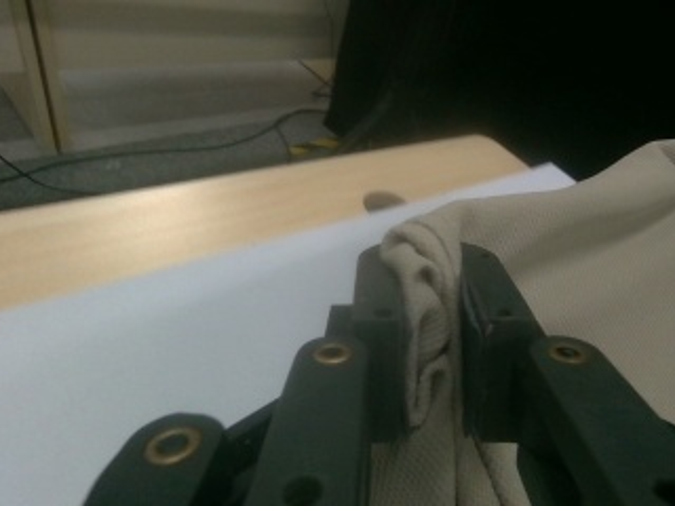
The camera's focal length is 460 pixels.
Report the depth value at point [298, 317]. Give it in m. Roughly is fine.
0.29 metres.

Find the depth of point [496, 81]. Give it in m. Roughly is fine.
1.16 metres.

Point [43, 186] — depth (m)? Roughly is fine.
1.26 metres.

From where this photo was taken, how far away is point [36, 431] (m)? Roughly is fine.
0.21 metres.

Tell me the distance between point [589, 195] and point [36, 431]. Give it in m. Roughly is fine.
0.25 metres.

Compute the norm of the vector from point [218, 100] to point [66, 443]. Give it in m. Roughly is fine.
1.75 metres.

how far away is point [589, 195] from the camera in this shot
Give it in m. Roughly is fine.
0.15 metres.

